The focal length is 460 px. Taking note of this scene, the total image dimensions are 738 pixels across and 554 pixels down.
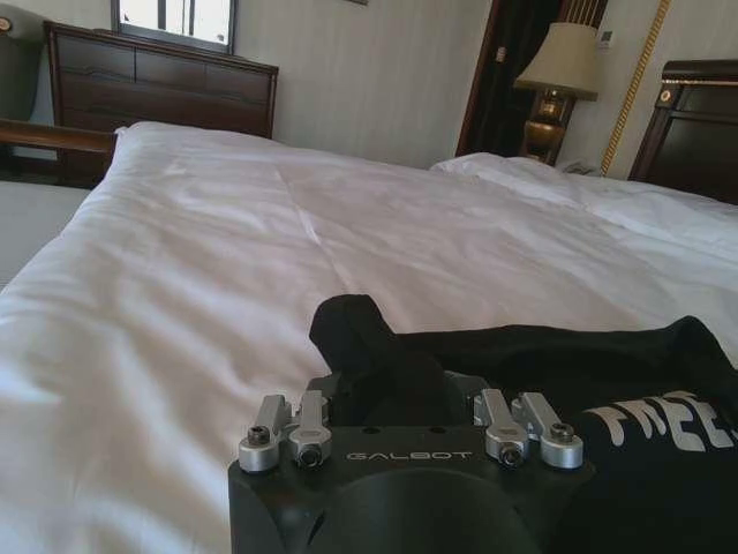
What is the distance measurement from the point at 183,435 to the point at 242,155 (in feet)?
3.038

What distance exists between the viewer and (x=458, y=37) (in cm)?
340.5

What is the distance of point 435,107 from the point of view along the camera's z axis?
3570mm

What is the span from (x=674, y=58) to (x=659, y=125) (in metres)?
0.317

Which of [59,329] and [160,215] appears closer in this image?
[59,329]

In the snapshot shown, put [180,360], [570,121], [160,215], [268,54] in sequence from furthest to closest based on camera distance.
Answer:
[268,54] → [570,121] → [160,215] → [180,360]

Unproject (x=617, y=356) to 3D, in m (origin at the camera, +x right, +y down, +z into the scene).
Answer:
(0.212, 0.063, 0.391)

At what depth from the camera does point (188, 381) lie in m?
0.291

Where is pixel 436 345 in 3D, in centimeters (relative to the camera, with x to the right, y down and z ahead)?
(4.8, 4.7, 34.4)

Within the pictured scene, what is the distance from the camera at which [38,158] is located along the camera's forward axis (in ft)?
8.786

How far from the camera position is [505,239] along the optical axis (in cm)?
77.4

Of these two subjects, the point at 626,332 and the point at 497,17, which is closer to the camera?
the point at 626,332

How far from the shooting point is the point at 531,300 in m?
0.544

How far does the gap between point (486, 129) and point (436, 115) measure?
41.1 cm

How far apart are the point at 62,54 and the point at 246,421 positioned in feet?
9.301

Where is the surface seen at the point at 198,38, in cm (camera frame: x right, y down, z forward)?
(-110.0, -155.1, 286.0)

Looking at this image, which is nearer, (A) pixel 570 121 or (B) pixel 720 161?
(B) pixel 720 161

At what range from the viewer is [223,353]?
32.9 centimetres

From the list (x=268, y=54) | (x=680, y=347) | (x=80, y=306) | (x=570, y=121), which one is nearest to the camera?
(x=80, y=306)

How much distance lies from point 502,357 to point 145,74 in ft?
9.070

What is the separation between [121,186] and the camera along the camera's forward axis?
711 mm

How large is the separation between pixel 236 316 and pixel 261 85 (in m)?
2.641

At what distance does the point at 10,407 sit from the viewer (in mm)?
241
